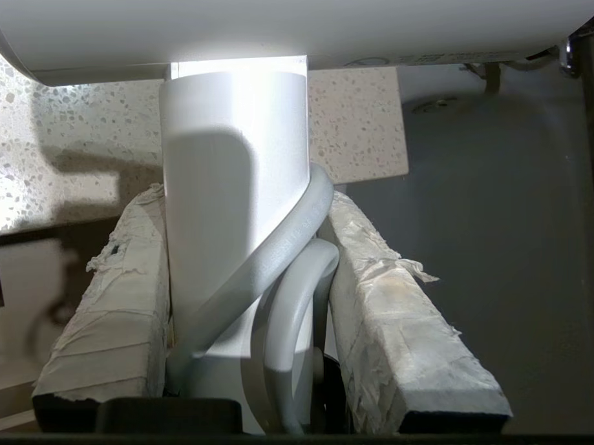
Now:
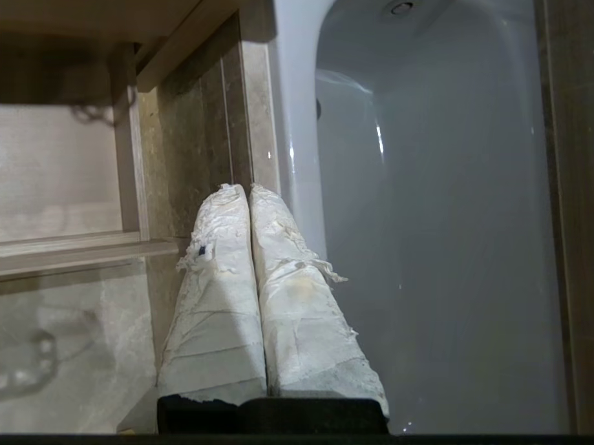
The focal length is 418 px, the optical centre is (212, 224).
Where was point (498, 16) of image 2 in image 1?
[541, 102]
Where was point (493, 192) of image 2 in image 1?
[539, 278]
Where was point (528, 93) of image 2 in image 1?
[577, 177]
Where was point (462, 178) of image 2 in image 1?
[504, 261]
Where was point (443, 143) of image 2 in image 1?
[482, 223]
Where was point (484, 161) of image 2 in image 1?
[528, 245]
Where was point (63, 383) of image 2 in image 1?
out of view
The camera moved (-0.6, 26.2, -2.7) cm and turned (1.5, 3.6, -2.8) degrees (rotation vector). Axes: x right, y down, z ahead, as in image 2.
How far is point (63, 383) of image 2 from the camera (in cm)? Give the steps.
Match in image 1: out of view, so can't triangulate
Depth ≈ 106.3 cm
